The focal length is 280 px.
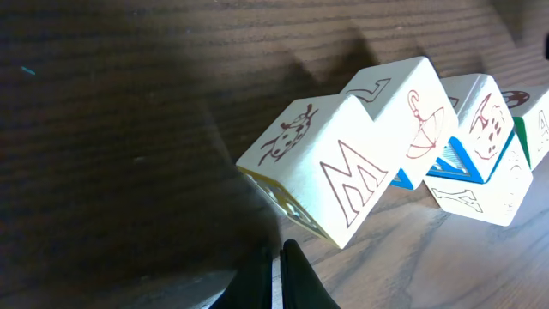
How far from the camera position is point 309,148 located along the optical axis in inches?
2.67

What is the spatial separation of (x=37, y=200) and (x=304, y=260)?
6.8cm

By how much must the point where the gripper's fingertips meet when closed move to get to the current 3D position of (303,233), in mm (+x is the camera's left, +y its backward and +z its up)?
(-11, -11, 4)

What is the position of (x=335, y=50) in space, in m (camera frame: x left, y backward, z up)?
(-0.022, -0.105, 0.040)

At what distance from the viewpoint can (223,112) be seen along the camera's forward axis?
0.283 feet

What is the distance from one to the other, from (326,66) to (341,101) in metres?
0.04

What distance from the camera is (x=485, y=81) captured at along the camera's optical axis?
103 millimetres

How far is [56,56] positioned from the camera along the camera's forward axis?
6.5 cm

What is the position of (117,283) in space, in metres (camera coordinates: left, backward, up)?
(0.044, -0.077, -0.036)

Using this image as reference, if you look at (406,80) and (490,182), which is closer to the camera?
(406,80)

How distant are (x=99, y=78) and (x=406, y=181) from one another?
9.2 centimetres

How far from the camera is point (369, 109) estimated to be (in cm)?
8.3

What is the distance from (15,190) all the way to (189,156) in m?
0.04

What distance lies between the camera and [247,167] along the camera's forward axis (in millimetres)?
80

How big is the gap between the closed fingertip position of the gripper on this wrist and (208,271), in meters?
0.02

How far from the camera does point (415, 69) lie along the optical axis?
0.08 meters

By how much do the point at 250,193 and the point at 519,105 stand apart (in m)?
0.13

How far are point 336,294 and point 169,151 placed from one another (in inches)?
3.57

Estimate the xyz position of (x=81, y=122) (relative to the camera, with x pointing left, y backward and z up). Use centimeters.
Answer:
(4.9, -6.9, 0.8)

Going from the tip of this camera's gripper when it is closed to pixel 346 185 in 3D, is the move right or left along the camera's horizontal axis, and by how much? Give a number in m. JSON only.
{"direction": "right", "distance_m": 0.019}

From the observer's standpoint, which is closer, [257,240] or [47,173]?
[47,173]

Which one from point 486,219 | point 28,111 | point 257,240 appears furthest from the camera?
point 486,219

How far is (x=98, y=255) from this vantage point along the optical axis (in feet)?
0.24

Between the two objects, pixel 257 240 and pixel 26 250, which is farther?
pixel 257 240

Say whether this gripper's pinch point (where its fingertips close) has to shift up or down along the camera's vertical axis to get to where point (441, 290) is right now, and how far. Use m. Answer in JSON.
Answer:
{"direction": "down", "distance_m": 0.043}

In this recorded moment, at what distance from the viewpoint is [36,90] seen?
0.06 metres

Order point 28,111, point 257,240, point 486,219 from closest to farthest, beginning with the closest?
point 28,111 < point 257,240 < point 486,219
